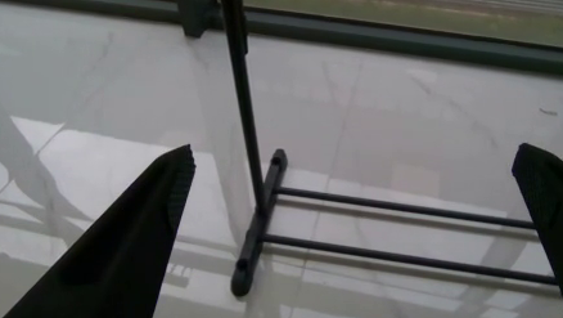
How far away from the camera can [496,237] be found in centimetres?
93.9

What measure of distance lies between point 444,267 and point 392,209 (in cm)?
18.2

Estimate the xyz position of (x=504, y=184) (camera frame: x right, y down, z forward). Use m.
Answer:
(0.584, 0.067, 1.044)

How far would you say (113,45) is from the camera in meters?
1.54

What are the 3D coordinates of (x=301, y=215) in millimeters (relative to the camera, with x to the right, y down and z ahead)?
(51, 138, 1015)

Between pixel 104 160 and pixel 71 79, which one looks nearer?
pixel 104 160

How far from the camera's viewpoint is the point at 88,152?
118.1 cm

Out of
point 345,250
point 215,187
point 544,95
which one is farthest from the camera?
point 544,95

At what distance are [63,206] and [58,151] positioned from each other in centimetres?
20.4

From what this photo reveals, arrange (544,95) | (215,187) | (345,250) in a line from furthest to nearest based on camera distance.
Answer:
(544,95) → (215,187) → (345,250)

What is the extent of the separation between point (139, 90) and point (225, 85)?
0.883 ft

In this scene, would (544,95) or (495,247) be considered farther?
(544,95)

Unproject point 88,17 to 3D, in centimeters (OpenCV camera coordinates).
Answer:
(-74.1, -54.6, 168.9)

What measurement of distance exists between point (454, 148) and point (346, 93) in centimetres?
37.9

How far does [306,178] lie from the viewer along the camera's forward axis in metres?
1.09

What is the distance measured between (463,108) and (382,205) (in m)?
0.49

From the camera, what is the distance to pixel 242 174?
3.631 feet

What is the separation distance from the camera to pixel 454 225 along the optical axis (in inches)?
38.16

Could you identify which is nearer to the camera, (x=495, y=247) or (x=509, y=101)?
(x=495, y=247)

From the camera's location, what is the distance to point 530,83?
1324 millimetres

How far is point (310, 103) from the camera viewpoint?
129.8 centimetres

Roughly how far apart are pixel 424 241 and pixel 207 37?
42.21 inches

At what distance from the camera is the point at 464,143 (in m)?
1.16
